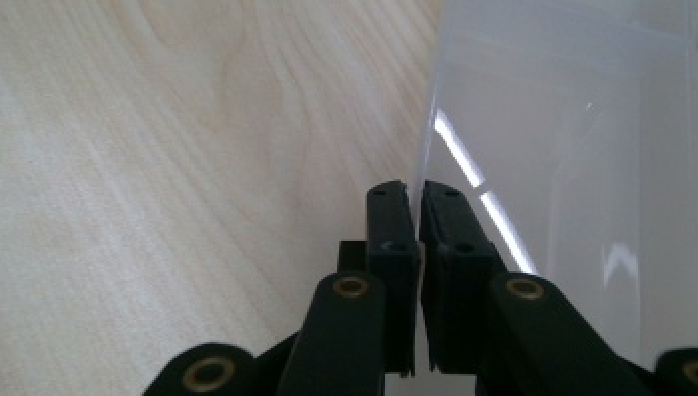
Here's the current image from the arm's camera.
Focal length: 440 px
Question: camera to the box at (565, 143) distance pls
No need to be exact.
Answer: That's 12cm.

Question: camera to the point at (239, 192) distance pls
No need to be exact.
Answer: That's 13cm.

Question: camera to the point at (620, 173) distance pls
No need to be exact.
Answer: That's 11cm.

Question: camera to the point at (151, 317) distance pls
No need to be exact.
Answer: That's 12cm.

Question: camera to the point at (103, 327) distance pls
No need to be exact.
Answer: That's 11cm.

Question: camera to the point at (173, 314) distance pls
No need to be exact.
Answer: That's 12cm.

